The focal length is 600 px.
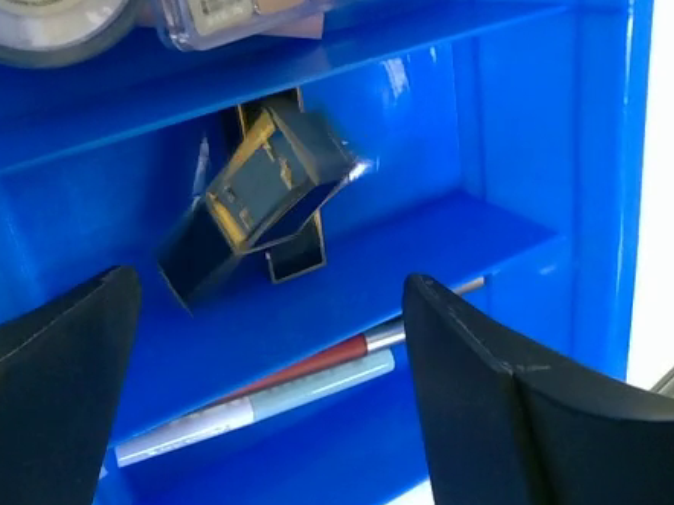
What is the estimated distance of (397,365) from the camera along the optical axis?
289 mm

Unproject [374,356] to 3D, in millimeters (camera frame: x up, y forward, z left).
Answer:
(-45, 268, -16)

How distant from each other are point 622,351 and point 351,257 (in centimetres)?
10.8

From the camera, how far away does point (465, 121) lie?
25.1 cm

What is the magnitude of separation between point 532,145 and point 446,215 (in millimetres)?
46

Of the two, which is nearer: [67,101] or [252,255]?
[67,101]

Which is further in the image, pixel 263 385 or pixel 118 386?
pixel 263 385

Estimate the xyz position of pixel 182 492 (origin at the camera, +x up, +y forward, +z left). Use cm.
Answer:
(-9.8, 24.6, 6.3)

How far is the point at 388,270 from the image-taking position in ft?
0.73

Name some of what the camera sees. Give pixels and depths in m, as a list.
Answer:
- black gold-trimmed compact [261, 202]: 0.175 m

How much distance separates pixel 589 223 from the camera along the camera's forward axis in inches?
8.54

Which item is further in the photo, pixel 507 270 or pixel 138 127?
pixel 507 270

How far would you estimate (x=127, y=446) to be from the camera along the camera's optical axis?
219 mm

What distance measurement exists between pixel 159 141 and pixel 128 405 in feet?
0.28

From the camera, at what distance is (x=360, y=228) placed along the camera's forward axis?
0.823 feet

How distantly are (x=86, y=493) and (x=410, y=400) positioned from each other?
185mm

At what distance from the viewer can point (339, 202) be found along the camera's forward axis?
0.794 feet

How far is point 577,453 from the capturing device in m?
0.06
